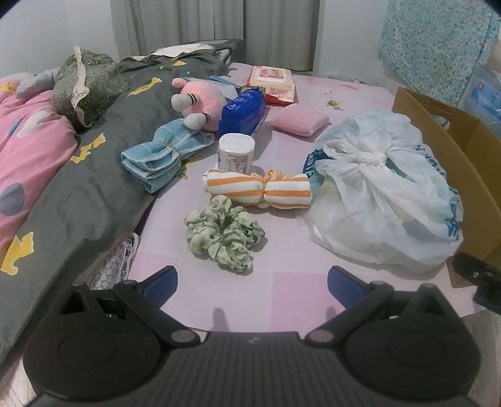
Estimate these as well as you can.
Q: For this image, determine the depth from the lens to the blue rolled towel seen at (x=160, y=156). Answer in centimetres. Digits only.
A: 27.5
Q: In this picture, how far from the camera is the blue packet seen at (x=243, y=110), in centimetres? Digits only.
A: 29.7
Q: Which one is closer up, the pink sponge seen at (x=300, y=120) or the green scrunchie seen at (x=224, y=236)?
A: green scrunchie
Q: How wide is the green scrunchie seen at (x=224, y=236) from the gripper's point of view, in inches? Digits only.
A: 3.0
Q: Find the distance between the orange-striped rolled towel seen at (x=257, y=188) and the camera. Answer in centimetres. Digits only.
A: 26.2
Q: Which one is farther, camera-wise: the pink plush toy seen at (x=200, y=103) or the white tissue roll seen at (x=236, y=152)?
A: pink plush toy
